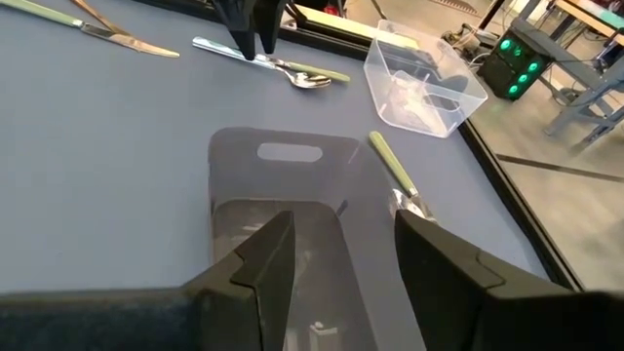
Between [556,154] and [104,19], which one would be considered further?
[556,154]

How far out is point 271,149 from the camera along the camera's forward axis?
0.272m

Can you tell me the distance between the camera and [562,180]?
2282mm

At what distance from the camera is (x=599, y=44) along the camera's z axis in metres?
2.872

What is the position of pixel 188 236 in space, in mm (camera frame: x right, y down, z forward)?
(-99, 50, 258)

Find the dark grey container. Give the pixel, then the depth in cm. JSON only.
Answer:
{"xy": [284, 199], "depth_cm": 31.0}

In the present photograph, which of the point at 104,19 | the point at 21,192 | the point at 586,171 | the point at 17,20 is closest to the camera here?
the point at 21,192

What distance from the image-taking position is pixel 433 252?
78 mm

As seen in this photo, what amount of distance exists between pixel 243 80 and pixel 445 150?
0.305 meters

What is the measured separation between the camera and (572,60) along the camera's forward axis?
2.606 m

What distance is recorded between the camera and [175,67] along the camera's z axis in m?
0.405

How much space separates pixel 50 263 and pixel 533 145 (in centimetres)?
304.2

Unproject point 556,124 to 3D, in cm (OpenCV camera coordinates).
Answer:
(216.6, -44.6, 278.2)

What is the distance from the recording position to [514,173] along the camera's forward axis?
7.050ft

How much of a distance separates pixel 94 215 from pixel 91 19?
32.0cm

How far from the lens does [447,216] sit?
36.9cm

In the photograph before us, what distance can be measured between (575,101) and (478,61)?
3.245 ft

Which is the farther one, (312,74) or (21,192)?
(312,74)
